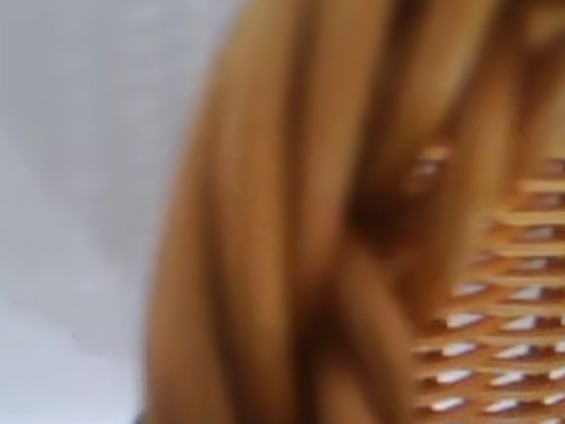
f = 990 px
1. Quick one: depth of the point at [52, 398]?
approx. 20.3 centimeters
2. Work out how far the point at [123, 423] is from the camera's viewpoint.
approx. 21.1 centimeters
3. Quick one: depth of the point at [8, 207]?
approx. 18.6 centimeters
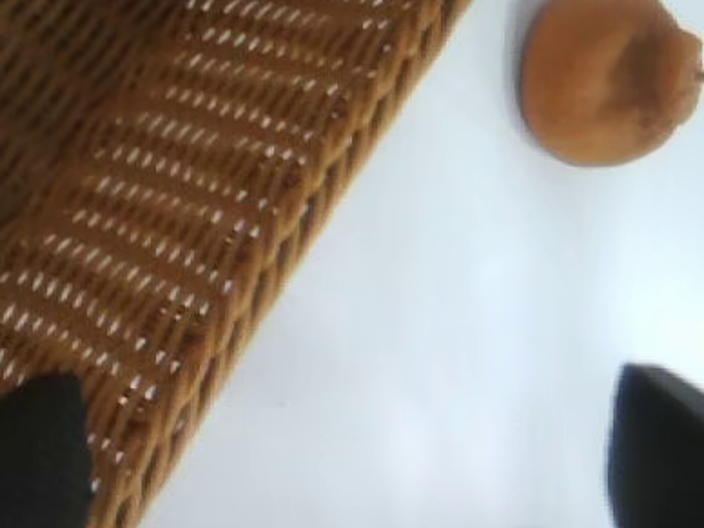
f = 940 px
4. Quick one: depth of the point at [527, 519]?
approx. 52.0 centimeters
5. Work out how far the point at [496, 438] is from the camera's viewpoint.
approx. 48.4 centimeters
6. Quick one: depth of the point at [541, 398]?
approx. 50.4 centimeters
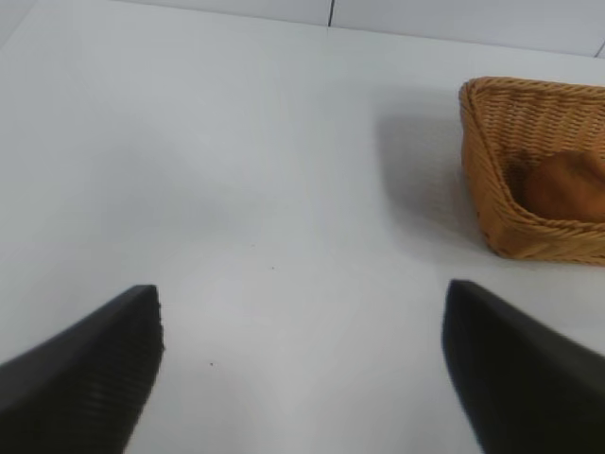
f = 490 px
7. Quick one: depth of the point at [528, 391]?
approx. 8.5 centimeters
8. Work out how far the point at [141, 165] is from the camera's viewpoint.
approx. 47.9 centimeters
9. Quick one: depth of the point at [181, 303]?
approx. 39.1 centimeters
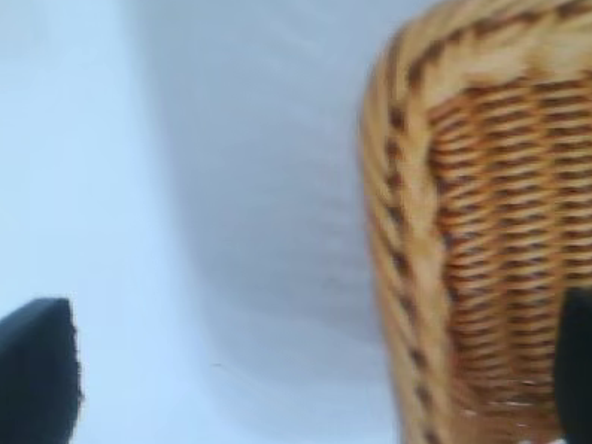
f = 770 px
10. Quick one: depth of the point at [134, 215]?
approx. 26.8 centimeters
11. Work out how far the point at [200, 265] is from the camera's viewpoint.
approx. 27.5 centimeters
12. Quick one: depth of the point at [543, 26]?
approx. 18.4 centimeters
